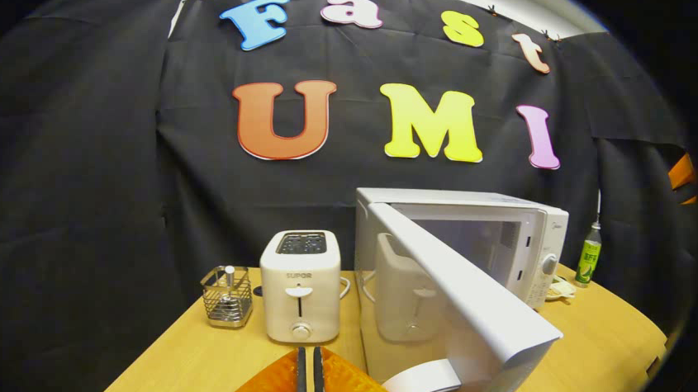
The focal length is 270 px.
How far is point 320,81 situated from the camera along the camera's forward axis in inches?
28.97

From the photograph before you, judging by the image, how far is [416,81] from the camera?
0.79 m

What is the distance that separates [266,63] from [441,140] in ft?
1.99

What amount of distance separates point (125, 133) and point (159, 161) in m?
0.15

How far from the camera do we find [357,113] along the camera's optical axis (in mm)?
750

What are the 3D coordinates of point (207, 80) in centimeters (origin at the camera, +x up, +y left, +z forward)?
(43.8, 41.9, 67.6)

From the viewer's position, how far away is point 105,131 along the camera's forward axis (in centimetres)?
45.1

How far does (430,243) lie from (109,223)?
2.341ft

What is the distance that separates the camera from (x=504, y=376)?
2.57 inches

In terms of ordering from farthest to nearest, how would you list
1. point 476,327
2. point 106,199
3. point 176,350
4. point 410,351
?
point 106,199 > point 176,350 > point 410,351 > point 476,327

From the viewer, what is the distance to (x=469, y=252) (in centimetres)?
55.0

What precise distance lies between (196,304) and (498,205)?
1.934ft

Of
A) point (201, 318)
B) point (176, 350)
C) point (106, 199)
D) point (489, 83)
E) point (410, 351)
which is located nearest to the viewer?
point (410, 351)

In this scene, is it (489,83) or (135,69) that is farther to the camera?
(489,83)

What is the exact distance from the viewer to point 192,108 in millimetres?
666

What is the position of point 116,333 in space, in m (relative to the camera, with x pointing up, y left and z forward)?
(-0.386, 0.615, 0.397)

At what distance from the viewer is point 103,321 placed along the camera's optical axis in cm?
37.5

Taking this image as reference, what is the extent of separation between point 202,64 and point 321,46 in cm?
38.8

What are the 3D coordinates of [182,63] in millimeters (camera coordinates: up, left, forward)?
(544, 524, 660)

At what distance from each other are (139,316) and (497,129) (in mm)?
1323

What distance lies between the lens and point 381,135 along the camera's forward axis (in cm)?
75.8

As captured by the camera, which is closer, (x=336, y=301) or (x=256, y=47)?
(x=336, y=301)

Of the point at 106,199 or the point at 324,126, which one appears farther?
the point at 324,126
